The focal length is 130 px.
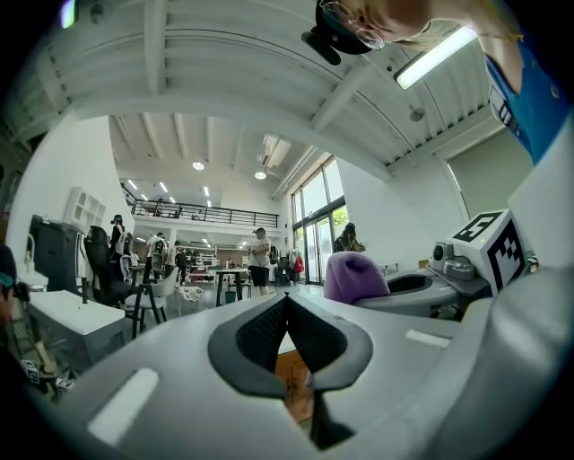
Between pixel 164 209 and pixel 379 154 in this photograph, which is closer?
pixel 379 154

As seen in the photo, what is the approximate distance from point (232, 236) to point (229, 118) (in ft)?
20.587

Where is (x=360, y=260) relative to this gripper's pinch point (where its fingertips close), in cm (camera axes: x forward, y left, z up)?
(1.2, -6.6, 1.9)

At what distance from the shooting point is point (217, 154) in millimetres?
5995

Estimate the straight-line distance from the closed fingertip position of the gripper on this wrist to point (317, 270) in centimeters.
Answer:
518.7

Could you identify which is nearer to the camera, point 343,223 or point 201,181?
point 343,223

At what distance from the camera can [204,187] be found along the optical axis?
6.410 meters

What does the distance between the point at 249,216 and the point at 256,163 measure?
2874mm

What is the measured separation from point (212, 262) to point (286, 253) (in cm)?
369.7

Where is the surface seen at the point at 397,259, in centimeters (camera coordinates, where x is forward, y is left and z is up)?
(220.4, -220.7, -67.7)

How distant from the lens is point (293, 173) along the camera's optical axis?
6036mm

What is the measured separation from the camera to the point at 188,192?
243.75 inches

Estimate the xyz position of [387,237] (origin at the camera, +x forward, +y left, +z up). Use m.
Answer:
(2.455, -2.131, -0.263)

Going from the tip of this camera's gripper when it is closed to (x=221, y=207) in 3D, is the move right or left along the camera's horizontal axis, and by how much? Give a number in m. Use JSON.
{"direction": "left", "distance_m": 3.363}

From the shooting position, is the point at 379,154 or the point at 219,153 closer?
the point at 379,154

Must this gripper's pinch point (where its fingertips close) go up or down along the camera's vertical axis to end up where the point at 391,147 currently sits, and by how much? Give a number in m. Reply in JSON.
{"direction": "up", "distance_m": 1.456}

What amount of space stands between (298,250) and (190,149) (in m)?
7.314

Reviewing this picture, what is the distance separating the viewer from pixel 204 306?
2235 mm

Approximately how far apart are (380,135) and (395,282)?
256.5 centimetres

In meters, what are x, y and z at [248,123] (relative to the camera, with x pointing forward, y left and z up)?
(1.321, 0.434, 1.174)

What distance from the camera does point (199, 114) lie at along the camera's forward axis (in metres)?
1.090

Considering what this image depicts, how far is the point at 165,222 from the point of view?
5.019 metres

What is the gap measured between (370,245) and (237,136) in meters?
6.381

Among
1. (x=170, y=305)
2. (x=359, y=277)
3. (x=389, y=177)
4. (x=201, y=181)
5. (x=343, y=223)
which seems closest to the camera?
(x=359, y=277)

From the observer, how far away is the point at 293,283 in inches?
220.22

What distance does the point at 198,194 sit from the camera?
6428 millimetres

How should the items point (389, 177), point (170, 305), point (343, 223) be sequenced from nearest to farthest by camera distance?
point (170, 305) → point (389, 177) → point (343, 223)
